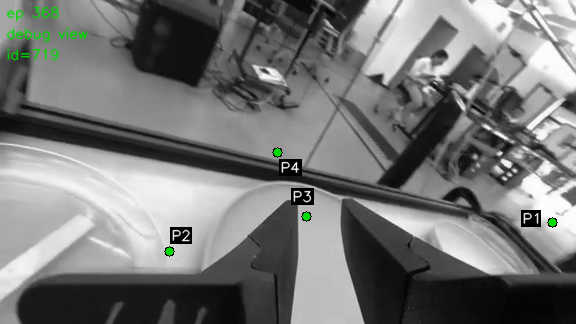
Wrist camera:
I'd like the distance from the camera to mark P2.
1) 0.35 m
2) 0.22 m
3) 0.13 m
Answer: 2
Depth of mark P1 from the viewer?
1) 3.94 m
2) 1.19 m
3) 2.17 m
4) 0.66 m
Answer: 1
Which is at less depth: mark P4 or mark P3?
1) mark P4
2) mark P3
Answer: 2
